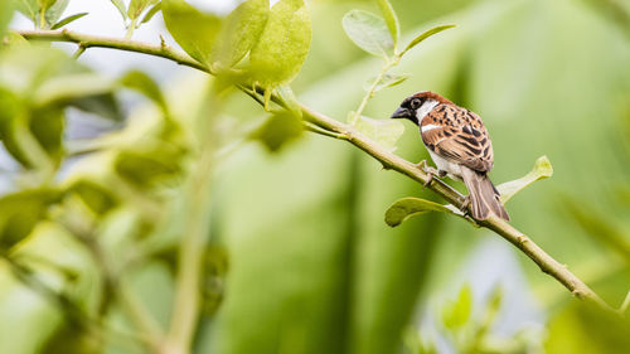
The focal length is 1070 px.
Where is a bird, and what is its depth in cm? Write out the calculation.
Pixel: (456, 149)
Edges: (417, 92), (504, 219)
Size in the image = √((504 - 417)² + (219 - 92)²) = 154 px
True size ≈ 14.1 cm
Distance from the camera = focal length · true size / size in the image = 1070 · 14.1 / 154 = 98.0 cm
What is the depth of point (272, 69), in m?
0.750
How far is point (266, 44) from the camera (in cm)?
76.3
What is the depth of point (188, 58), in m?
0.742
